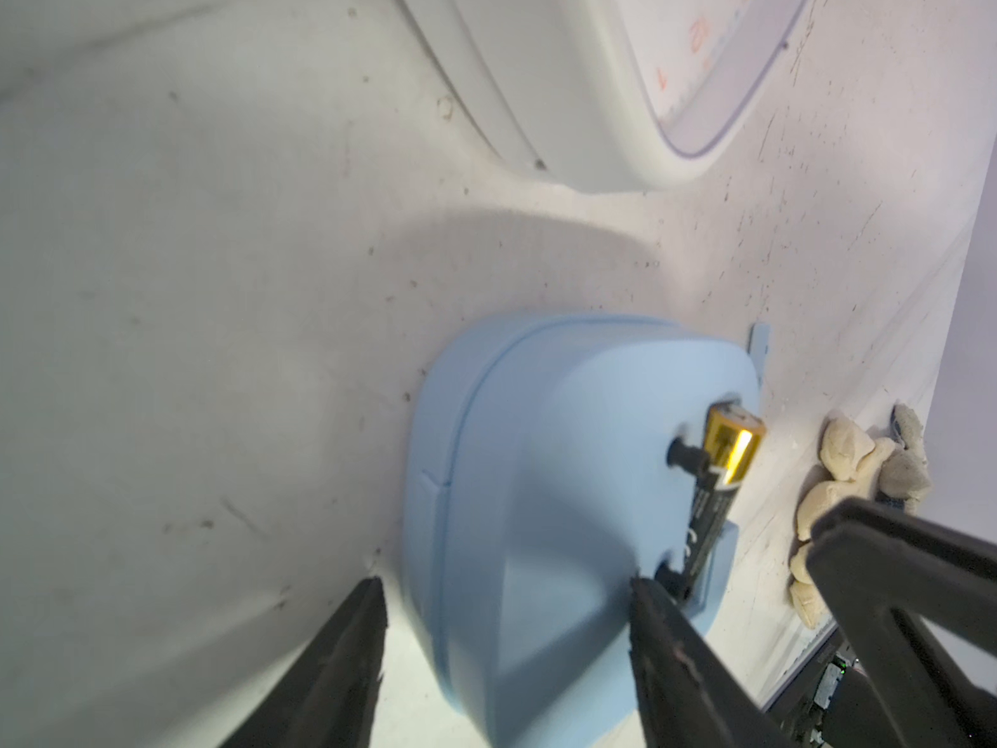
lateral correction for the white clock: Right.
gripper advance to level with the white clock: 14 millimeters.
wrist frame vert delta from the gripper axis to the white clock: 94 millimeters up.
